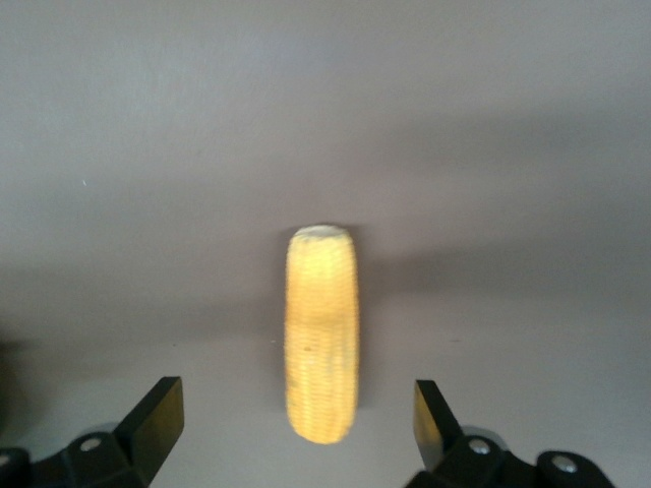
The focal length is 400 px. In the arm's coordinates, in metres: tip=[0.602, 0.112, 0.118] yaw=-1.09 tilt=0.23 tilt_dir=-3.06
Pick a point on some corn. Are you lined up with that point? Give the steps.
Corn: at (322, 336)
Spot straight below the gripper: (320, 302)
Gap right in the picture: about 0.001 m
Gap up in the picture: about -0.022 m
Picture right, in the arm's axes = (cos(yaw), sin(yaw)) = (cos(-1.09), sin(-1.09)) = (0.462, -0.887)
Picture up, in the arm's axes = (-sin(yaw), cos(yaw)) = (0.887, 0.462)
Move = gap right * picture right + gap up * picture up = 0.001 * (0.462, -0.887) + (-0.022) * (0.887, 0.462) = (-0.019, -0.011) m
Target = tip + move = (0.602, 0.112) + (-0.019, -0.011) = (0.583, 0.101) m
Distance to move = sqrt((-0.019)^2 + (-0.011)^2) = 0.022 m
Lined up (within 0.02 m)? 0.022 >= 0.02, so no
